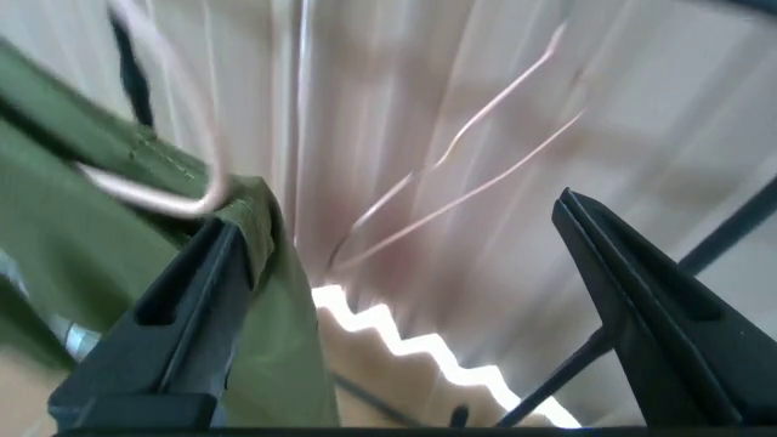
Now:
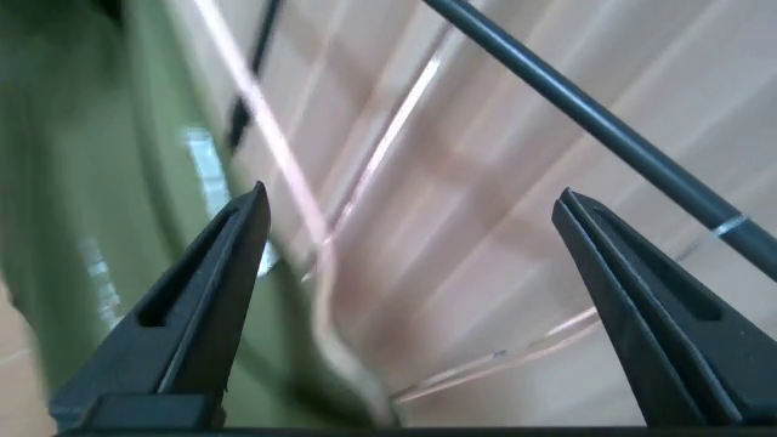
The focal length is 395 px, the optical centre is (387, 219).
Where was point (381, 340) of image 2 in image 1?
[388, 264]
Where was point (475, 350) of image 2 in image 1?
[470, 234]
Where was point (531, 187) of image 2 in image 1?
[451, 45]
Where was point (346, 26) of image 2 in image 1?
out of view
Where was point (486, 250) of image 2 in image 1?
[439, 131]
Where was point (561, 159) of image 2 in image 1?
[466, 1]
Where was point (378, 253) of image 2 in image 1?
[347, 182]
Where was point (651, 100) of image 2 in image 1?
out of view
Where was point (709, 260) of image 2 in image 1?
[644, 39]
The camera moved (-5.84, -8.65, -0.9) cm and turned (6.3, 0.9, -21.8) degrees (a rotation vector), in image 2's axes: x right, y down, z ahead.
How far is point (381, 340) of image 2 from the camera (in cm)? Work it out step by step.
In image 1: (388, 264)
Lens distortion: small
Corrected for the turn = (388, 264) rotated by (-6.3, -0.9, 21.8) degrees = (357, 304)
Shift in y = 304 − 340 = -36 px
Pixels from centre = 304 − 219 = 85 px
Depth = (focal length × move down − pixels from centre × move ahead) / shift = (395 × (-8.65) − 85 × (-0.9)) / (-36) = (-3416.75 − (-76.5)) / (-36) = -3340.25 / (-36) = 92.8 cm
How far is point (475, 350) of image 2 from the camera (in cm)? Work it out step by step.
In image 1: (470, 234)
Lens distortion: small
Corrected for the turn = (470, 234) rotated by (-6.3, -0.9, 21.8) degrees = (445, 306)
Shift in y = 306 − 350 = -44 px
Pixels from centre = 306 − 219 = 87 px
Depth = (focal length × move down − pixels from centre × move ahead) / shift = (395 × (-8.65) − 87 × (-0.9)) / (-44) = (-3416.75 − (-78.3)) / (-44) = -3338.45 / (-44) = 75.9 cm
